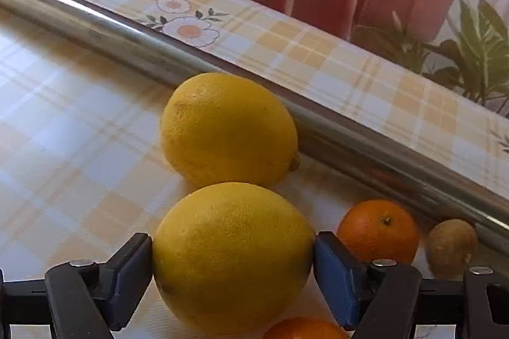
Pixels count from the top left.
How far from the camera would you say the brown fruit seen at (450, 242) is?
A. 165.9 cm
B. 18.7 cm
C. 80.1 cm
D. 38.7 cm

B

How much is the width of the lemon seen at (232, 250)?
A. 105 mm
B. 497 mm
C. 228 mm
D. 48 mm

D

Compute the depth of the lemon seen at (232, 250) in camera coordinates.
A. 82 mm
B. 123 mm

B

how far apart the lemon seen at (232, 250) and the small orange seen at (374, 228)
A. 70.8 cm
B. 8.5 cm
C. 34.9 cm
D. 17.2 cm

B

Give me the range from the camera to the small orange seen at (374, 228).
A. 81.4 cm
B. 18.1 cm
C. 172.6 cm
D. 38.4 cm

B

